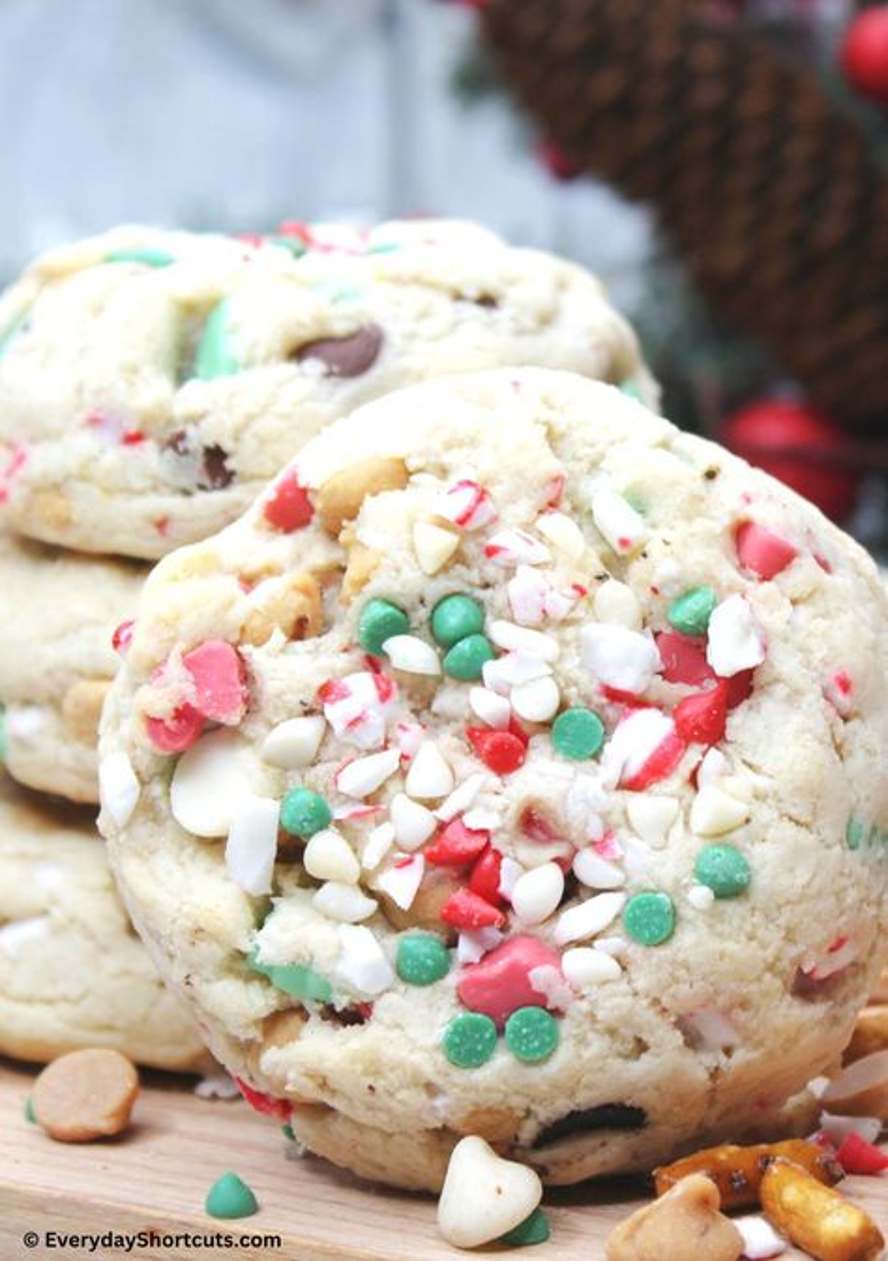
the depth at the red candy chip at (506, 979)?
about 30.1 cm

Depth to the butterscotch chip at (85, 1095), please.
about 33.4 cm

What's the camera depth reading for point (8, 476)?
about 35.7 cm

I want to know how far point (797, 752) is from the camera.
about 30.5 cm

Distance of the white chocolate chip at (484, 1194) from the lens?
about 29.5 cm

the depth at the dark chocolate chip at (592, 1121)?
about 30.3 cm

